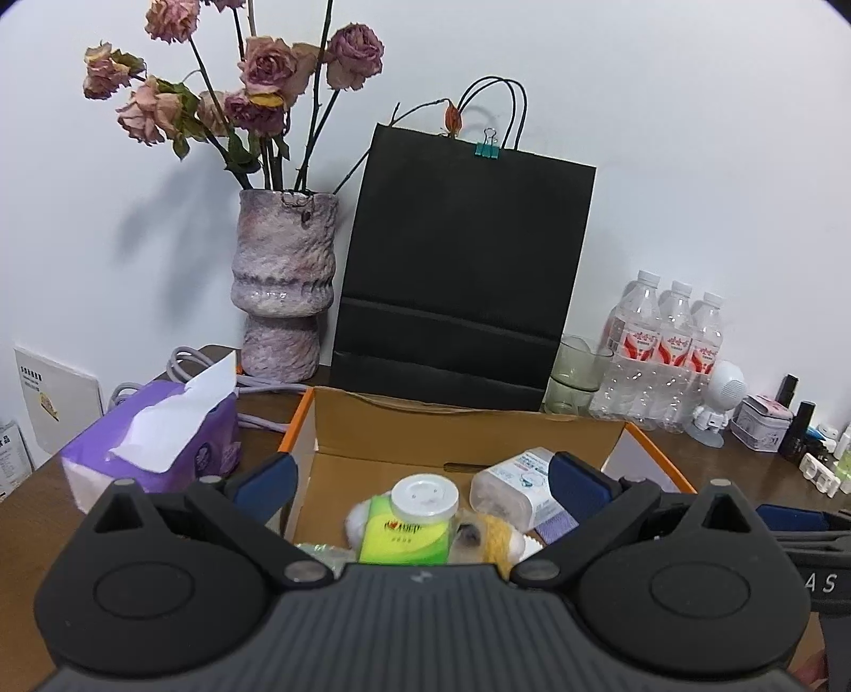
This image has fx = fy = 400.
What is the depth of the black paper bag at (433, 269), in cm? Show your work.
Physical size ≈ 24.8 cm
Opposite edges: (348, 253), (571, 297)
Size in the image = sqrt((571 - 348)^2 + (297 - 253)^2) = 227 px
Depth = focal length * physical size / size in the image = 400 * 24.8 / 227 = 43.7 cm
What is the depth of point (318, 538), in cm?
27.0
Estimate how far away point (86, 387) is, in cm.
64.6
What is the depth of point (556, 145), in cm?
46.0
